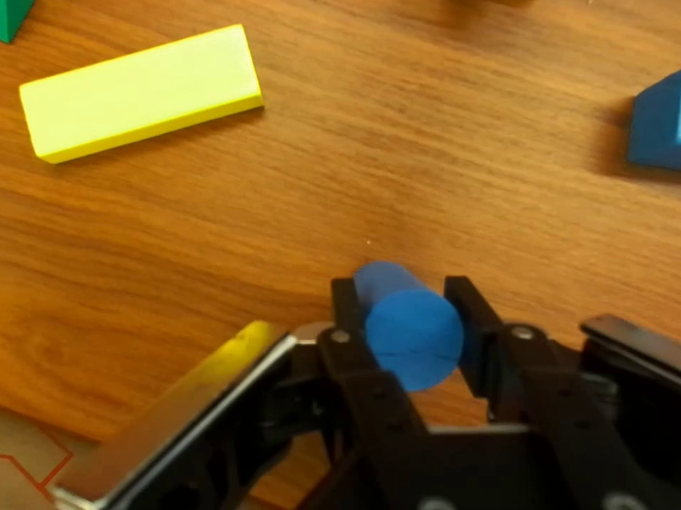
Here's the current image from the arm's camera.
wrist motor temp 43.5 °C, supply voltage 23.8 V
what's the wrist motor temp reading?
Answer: 43.5 °C
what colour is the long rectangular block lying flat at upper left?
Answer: The long block is yellow.
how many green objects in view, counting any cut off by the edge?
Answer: just one
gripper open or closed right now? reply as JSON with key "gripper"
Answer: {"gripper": "closed"}
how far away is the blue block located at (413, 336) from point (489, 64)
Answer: 13.7 centimeters
